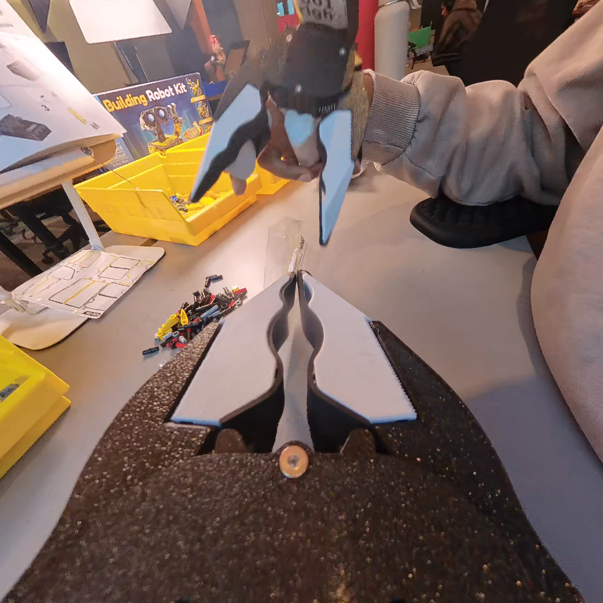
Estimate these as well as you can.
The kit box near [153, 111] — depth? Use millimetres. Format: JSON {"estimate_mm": 576}
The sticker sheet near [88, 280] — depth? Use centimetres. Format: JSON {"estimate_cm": 38.8}
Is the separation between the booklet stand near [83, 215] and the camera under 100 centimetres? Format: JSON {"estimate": true}
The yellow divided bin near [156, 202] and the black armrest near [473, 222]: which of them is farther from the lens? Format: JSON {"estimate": "yellow divided bin"}
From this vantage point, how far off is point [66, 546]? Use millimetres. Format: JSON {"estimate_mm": 44}
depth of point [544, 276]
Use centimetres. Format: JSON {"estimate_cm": 22.2}
